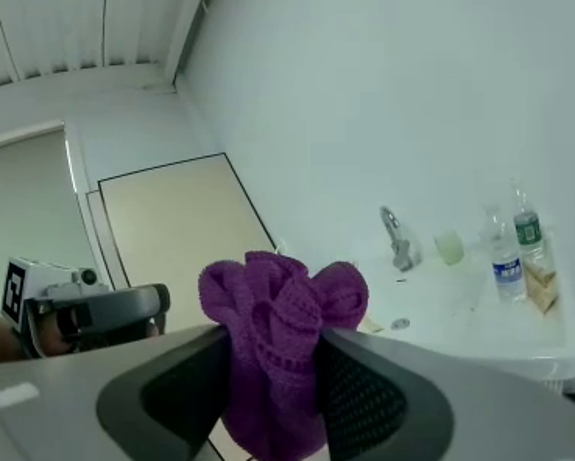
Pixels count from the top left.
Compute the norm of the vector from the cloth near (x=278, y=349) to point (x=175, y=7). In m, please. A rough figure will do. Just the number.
2.2

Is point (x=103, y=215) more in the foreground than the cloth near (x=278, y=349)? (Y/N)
N

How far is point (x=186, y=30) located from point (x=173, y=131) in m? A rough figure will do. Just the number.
0.8

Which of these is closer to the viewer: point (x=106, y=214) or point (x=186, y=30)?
point (x=106, y=214)

